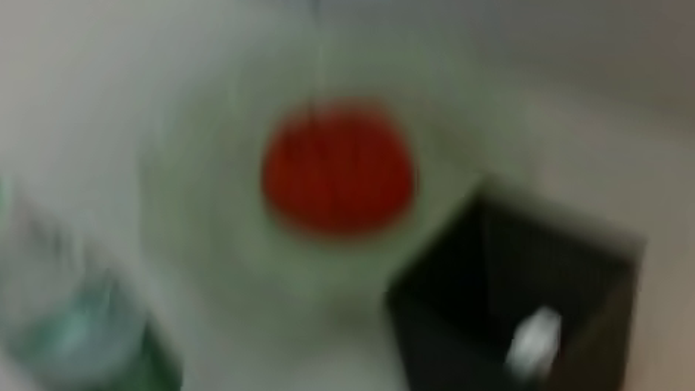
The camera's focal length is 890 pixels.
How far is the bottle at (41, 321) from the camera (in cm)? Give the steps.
True span ≈ 5.2 cm
Opposite edges: (6, 355), (104, 264)
Span in the image = √((104 - 6)² + (355 - 264)²) = 134 px
Depth = focal length · true span / span in the image = 890 · 5.2 / 134 = 34.5 cm
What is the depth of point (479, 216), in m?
0.381
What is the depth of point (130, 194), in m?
0.577
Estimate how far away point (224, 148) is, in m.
0.535
